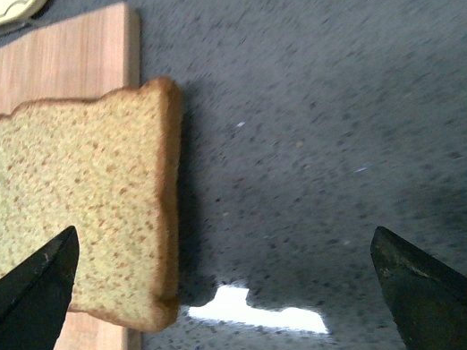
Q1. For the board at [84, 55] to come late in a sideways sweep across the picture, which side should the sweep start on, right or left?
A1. Right.

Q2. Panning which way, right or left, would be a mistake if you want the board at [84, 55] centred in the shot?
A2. Right.

